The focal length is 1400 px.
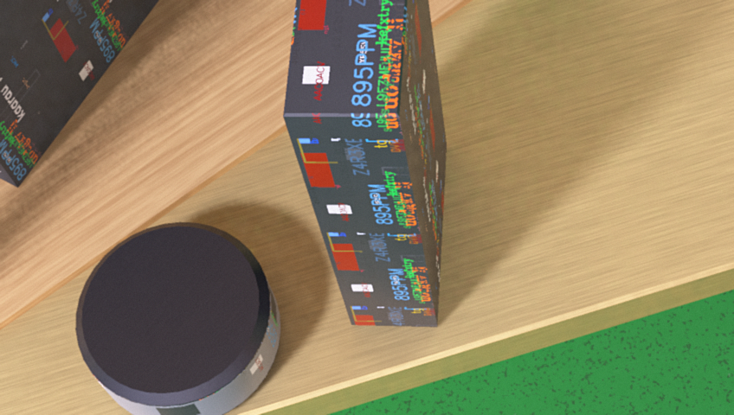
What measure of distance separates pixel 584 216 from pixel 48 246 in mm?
247

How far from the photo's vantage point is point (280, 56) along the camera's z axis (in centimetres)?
68.1

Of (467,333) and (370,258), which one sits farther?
(467,333)

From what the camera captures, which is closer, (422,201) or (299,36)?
(299,36)

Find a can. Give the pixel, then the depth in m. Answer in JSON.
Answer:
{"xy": [178, 322], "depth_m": 0.590}

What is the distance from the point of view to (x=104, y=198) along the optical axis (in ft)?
2.15

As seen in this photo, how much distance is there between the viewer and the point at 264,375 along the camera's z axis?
1.986ft

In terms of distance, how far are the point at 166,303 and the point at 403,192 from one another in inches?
5.74

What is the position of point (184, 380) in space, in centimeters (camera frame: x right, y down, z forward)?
(-7.5, 7.2, 57.8)

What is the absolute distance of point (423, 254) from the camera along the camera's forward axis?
545 millimetres

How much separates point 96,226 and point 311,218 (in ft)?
0.33

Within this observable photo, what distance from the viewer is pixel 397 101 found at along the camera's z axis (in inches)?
17.80

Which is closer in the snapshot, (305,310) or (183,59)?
(305,310)

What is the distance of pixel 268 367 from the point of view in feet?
1.99

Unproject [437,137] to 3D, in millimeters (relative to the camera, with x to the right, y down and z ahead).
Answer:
(30, -30, 600)

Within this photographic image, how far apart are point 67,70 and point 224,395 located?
0.589ft

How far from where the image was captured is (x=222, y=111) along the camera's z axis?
26.40 inches

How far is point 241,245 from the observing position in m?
0.61
